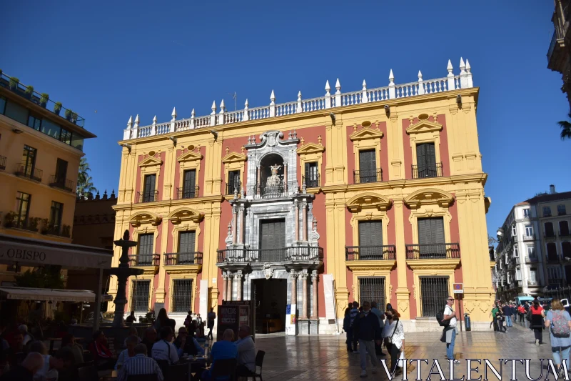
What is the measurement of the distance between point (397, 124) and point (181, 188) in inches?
550

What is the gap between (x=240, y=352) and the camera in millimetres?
8086

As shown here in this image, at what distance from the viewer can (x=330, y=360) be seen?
13.0m

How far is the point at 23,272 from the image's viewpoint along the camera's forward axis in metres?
25.1

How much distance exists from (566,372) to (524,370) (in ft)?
3.72

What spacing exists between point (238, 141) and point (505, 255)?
199 feet

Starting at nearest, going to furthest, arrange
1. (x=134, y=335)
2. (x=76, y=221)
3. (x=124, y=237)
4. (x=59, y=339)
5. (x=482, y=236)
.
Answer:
(x=134, y=335)
(x=59, y=339)
(x=124, y=237)
(x=482, y=236)
(x=76, y=221)

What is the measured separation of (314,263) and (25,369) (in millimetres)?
19889

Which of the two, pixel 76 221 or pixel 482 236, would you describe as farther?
pixel 76 221

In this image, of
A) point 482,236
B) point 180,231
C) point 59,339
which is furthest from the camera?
point 180,231

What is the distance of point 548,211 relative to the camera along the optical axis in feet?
188

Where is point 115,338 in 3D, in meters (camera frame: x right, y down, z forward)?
(-4.62, 4.01, 12.41)

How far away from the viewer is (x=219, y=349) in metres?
7.42

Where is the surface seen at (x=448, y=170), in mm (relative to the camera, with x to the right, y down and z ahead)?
(8630, -1057, 24188)

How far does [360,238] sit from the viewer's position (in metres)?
25.1

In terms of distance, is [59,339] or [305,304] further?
[305,304]

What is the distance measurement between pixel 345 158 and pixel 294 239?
5.47 meters

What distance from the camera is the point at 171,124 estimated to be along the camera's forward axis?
101ft

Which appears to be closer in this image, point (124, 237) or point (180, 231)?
point (124, 237)

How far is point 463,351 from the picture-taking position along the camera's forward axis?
13.9 meters

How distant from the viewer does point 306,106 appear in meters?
27.9

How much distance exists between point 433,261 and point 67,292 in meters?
16.9

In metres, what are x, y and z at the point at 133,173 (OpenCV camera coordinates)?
(-10.32, -1.16, 30.97)
